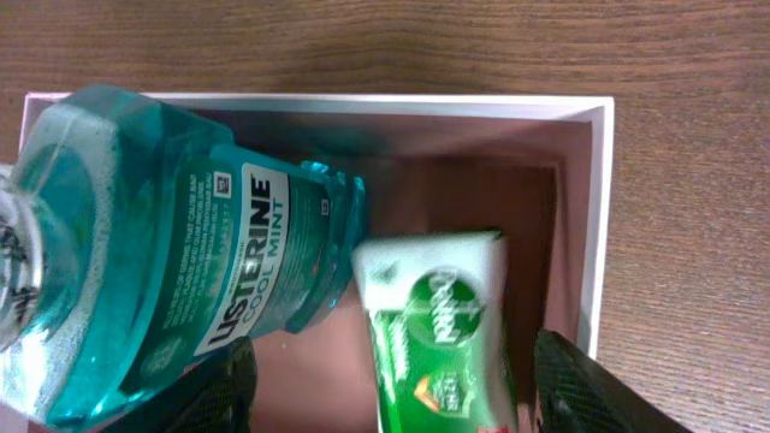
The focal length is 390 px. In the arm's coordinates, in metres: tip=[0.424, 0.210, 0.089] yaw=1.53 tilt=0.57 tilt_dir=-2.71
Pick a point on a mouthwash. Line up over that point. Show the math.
Mouthwash: at (181, 238)
Going straight down, the gripper lands at: (427, 313)
Offset right in the image ≈ -0.038 m
Offset up in the image ≈ 0.028 m
Image right, in the arm's axes = (cos(yaw), sin(yaw)) = (cos(1.53), sin(1.53)) = (0.041, 0.999)
Image up, in the arm's axes = (-sin(yaw), cos(yaw)) = (-0.999, 0.041)
Move = offset right × image right + offset up × image up = -0.038 × (0.041, 0.999) + 0.028 × (-0.999, 0.041) = (-0.030, -0.037) m
Target = tip + move = (0.424, 0.210) + (-0.030, -0.037) = (0.394, 0.173) m
Distance to move = √((-0.030)² + (-0.037)²) = 0.048 m
Lined up already (within 0.02 m)? 0.048 ≥ 0.02, so no
